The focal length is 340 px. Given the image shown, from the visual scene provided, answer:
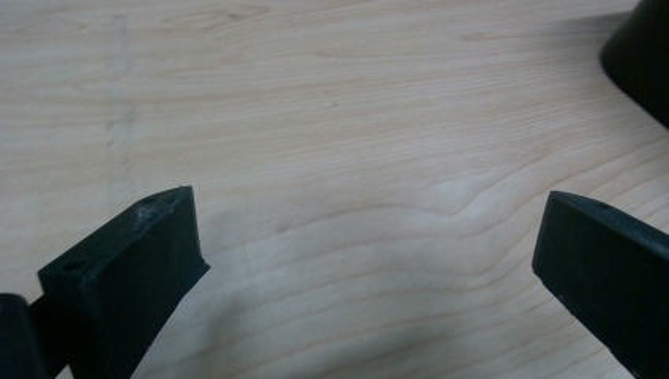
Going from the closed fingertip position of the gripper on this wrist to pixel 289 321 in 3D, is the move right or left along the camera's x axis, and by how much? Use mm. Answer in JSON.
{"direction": "left", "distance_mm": 24}

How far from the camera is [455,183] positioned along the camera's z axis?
143 millimetres

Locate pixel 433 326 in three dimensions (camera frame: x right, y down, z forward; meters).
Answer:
(0.032, 0.044, 0.109)

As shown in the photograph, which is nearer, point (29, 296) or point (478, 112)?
point (29, 296)

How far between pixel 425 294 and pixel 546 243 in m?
0.043

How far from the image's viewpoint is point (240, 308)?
10.8 cm

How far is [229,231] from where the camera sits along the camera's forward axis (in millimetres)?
122

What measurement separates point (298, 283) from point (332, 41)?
0.139 meters

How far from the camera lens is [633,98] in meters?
0.185

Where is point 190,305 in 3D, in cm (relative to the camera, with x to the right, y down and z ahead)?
(-4.5, 3.7, 10.7)

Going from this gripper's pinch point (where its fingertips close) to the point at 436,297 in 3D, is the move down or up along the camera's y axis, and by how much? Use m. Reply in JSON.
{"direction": "down", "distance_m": 0.030}

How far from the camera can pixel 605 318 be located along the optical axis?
0.072 metres

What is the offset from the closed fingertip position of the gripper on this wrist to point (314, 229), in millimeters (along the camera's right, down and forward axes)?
(-17, 8, 13)

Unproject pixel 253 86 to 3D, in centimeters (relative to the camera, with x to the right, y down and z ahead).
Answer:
(-3.9, -5.0, 16.6)

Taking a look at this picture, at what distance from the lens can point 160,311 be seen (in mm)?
74

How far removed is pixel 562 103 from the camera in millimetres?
179

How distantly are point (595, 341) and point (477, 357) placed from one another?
0.042m

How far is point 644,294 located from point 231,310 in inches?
4.03

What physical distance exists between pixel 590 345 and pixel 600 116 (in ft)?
0.404

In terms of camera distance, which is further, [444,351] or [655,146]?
[655,146]

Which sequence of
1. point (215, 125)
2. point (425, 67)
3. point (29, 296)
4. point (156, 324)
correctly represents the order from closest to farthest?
point (156, 324) < point (29, 296) < point (215, 125) < point (425, 67)

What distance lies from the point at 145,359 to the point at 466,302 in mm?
101

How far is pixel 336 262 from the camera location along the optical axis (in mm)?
119

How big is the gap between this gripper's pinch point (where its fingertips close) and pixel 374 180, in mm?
30

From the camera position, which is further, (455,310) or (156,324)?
(455,310)

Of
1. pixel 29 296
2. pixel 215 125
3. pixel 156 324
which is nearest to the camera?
pixel 156 324

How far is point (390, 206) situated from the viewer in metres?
0.134
